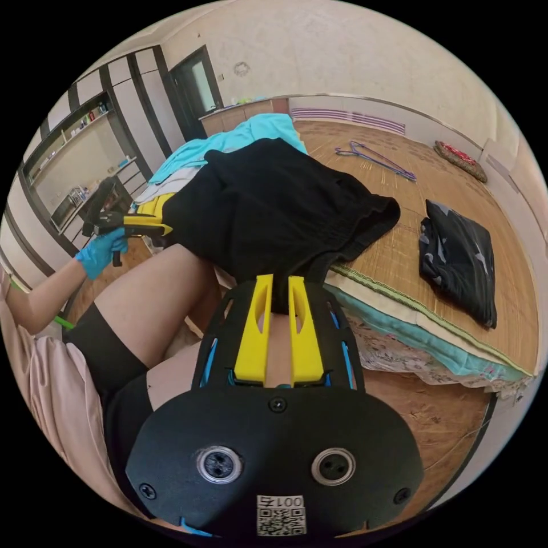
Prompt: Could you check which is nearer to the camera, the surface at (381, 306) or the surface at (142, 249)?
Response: the surface at (381, 306)

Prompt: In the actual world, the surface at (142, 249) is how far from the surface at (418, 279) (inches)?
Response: 86.8 inches

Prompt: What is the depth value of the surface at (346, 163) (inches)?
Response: 19.9 inches

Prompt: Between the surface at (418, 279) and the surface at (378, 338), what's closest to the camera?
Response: the surface at (418, 279)

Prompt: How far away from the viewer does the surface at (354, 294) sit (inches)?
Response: 9.3 inches

